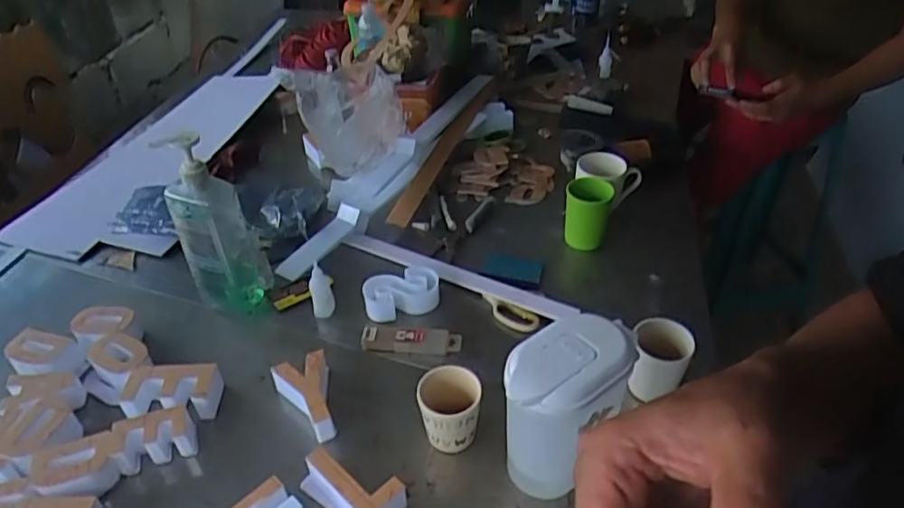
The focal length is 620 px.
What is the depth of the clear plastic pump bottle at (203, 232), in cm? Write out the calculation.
Endpoints: (179, 132), (246, 313)
True size ≈ 27.7 cm
Size in the image = √((246 − 179)² + (313 − 132)²) = 193 px
Depth = focal length × true size ÷ size in the image = 620 × 27.7 ÷ 193 = 89.0 cm
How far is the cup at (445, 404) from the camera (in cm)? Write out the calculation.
Endpoints: (449, 365), (449, 454)
True size ≈ 10.6 cm
Size in the image = 454 − 365 = 89 px
Depth = focal length × true size ÷ size in the image = 620 × 10.6 ÷ 89 = 73.8 cm
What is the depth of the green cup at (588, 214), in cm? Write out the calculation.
Endpoints: (590, 177), (587, 251)
True size ≈ 12.2 cm
Size in the image = √((590 − 587)² + (251 − 177)²) = 74 px
Depth = focal length × true size ÷ size in the image = 620 × 12.2 ÷ 74 = 102.2 cm
